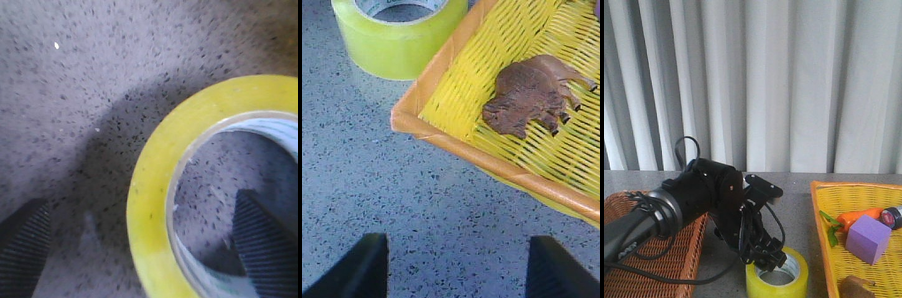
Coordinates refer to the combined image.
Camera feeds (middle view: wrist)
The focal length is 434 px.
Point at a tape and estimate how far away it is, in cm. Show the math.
Position in the image: (398, 24)
Opposite edges: (342, 36), (467, 2)
Apparent span = √((467 − 342)² + (36 − 2)²) = 130 px
Actual span ≈ 10.4 cm
Distance from the camera = focal length × actual span / apparent span = 434 × 10.4 / 130 = 34.7 cm
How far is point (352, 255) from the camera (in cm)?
9.7
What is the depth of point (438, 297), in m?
0.272
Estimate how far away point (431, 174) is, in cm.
31.7
